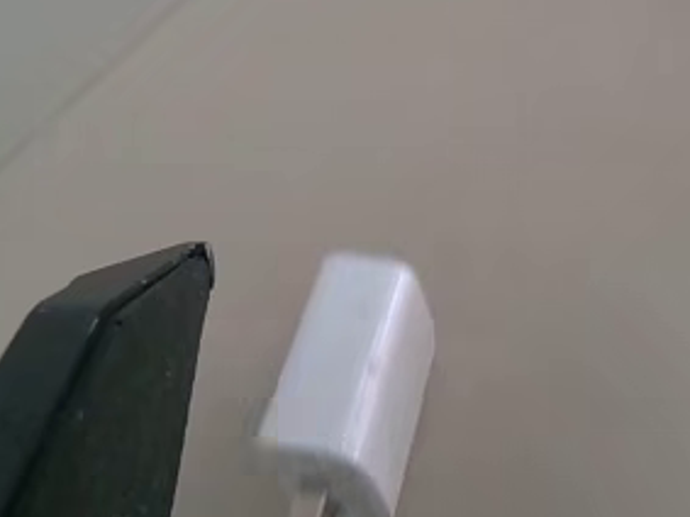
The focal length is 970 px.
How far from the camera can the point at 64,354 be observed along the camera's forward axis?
7.4 cm

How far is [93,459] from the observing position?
0.238 ft

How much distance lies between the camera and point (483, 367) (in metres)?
0.214

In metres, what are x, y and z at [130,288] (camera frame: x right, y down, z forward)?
(-0.018, 0.003, 0.085)

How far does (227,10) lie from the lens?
323 mm

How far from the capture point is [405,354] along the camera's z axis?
0.201 metres

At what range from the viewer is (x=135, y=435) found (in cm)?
8.1

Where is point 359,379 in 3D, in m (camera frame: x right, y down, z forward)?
(0.003, 0.023, 0.187)

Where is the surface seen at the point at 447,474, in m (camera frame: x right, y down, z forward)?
(0.022, 0.045, 0.202)

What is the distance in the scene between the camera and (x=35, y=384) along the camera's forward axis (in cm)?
7.1

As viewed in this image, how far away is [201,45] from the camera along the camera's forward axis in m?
0.316

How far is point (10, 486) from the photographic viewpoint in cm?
6.3
